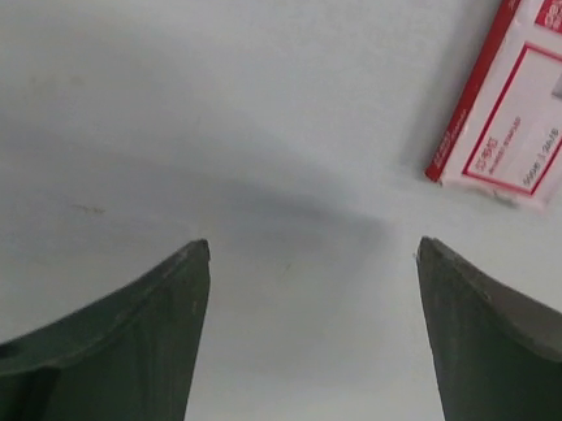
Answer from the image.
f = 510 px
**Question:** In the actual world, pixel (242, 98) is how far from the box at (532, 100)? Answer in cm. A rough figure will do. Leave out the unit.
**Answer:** 9

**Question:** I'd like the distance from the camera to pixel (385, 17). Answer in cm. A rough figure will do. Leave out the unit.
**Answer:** 14

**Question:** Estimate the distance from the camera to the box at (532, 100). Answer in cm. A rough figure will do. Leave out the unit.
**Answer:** 14

